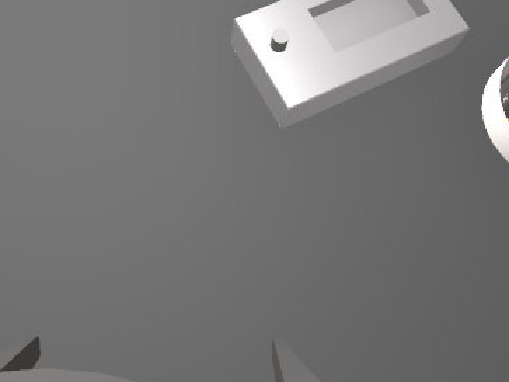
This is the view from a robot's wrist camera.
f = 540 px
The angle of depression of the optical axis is 68 deg.
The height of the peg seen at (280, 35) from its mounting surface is 6 millimetres.
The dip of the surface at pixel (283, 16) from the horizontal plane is 0 deg.
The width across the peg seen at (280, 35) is 7 millimetres.
